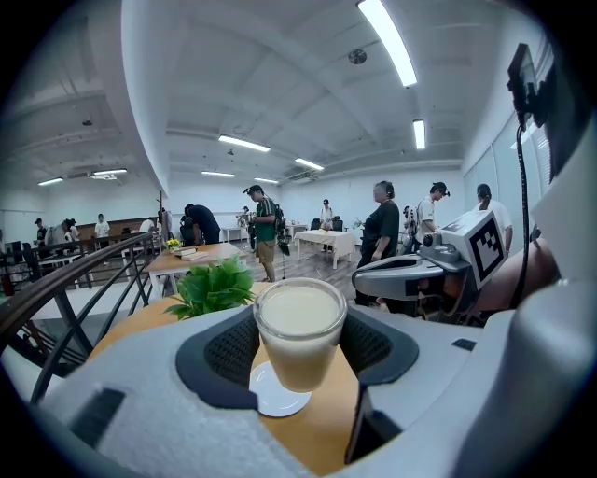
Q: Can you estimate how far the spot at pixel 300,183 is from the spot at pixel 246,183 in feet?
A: ~8.1 feet
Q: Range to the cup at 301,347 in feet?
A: ~0.2 feet
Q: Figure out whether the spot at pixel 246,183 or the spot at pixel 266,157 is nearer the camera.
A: The spot at pixel 266,157
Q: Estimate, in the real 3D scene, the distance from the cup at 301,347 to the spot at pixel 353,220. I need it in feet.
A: ~17.0 feet
